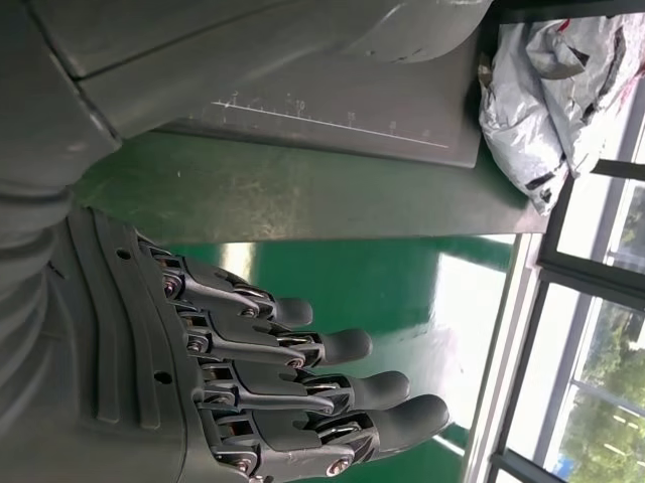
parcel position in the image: 557,90
